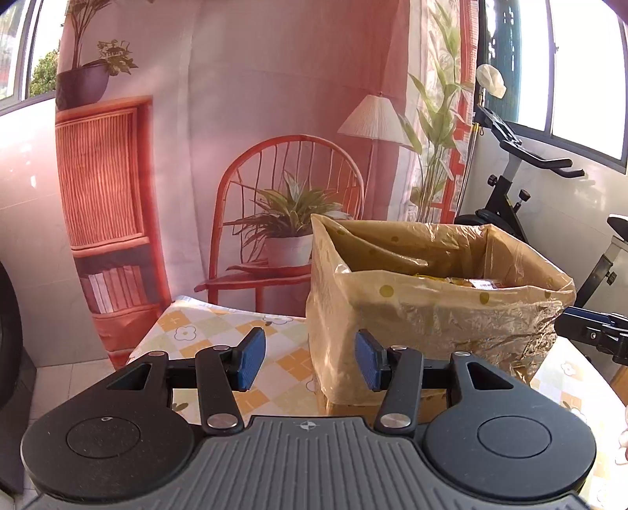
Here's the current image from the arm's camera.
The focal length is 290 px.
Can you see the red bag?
No
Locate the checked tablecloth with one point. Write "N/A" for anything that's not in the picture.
(236, 326)
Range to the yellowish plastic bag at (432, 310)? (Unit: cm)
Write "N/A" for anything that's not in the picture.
21.3 cm
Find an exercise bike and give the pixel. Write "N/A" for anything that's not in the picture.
(502, 200)
